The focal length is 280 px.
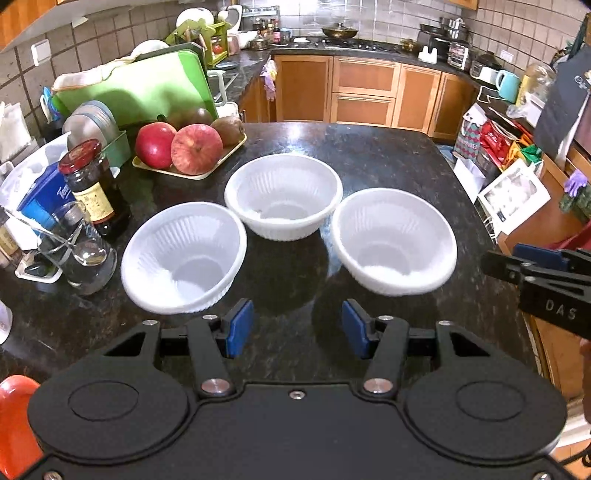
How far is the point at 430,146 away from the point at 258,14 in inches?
97.20

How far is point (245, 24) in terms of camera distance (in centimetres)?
194.4

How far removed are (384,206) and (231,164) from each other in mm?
256

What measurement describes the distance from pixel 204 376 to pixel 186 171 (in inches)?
14.13

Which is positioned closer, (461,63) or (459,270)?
(459,270)

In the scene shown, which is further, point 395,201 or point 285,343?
point 395,201

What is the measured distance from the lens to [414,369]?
214mm

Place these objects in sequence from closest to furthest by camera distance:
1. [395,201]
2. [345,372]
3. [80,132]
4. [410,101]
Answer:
[345,372] → [395,201] → [80,132] → [410,101]

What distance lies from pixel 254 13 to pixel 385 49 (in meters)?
1.252

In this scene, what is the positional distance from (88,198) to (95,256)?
0.073 meters

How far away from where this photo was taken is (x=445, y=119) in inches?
87.22

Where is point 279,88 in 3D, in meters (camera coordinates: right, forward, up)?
(-0.162, 2.124, 1.321)

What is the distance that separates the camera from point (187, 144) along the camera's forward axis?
0.344 metres

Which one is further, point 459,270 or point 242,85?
point 242,85

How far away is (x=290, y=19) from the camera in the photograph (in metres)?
2.040

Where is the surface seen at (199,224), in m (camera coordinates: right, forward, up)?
(-0.105, 0.281, 0.018)

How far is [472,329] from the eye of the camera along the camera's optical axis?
23.7 centimetres

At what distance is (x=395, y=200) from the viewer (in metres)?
0.285

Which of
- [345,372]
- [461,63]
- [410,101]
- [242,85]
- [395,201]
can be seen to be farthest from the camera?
[410,101]

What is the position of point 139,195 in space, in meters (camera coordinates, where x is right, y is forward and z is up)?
(-0.249, 0.378, 0.071)

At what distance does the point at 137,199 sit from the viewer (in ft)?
1.220

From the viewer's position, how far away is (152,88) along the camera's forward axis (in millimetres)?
433

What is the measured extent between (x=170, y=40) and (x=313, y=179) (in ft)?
5.450
